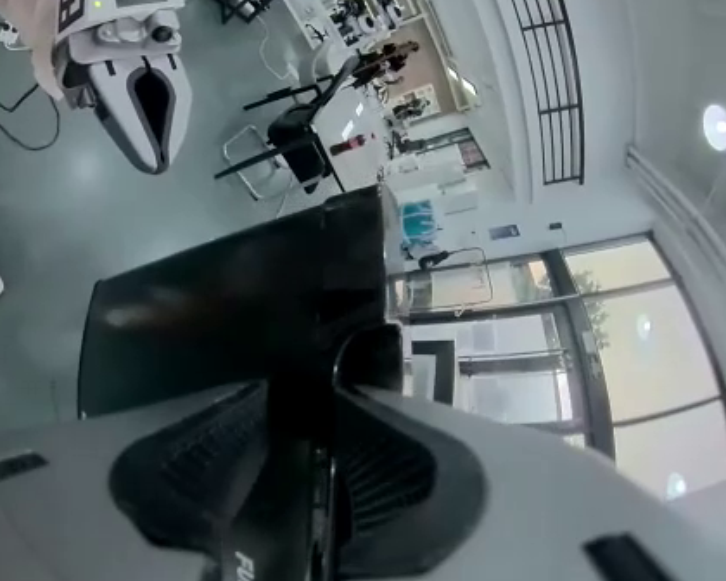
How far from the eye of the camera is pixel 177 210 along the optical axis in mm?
1119

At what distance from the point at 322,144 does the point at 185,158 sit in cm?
81.4

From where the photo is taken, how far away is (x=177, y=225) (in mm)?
1119

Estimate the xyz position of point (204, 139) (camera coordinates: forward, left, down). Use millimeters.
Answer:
(1265, 964, -946)

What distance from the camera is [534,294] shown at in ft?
11.814

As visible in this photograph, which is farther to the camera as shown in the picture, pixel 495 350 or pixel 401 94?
pixel 401 94

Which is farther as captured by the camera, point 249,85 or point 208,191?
point 249,85

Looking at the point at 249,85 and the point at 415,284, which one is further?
the point at 415,284

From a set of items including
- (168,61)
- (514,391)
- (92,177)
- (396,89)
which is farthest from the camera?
(396,89)

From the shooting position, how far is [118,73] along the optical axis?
3.86 inches

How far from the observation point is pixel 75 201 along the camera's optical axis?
0.645 m

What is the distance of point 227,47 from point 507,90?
11.766 feet

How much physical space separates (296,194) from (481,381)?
10.212 feet

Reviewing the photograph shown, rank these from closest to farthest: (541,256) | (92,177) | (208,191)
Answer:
(92,177) < (208,191) < (541,256)

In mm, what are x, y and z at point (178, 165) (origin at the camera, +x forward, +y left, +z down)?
(1116, 1010, -694)

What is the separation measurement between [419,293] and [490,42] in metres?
3.715

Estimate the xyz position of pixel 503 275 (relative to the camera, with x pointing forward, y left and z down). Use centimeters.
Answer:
(393.2, -217.5, -18.5)

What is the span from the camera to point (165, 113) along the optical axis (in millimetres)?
144

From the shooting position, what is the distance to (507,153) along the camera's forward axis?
390.6cm

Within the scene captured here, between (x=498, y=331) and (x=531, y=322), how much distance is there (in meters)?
0.469

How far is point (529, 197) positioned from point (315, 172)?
4.243 meters

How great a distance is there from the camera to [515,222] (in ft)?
13.197

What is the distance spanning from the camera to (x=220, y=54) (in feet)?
4.436
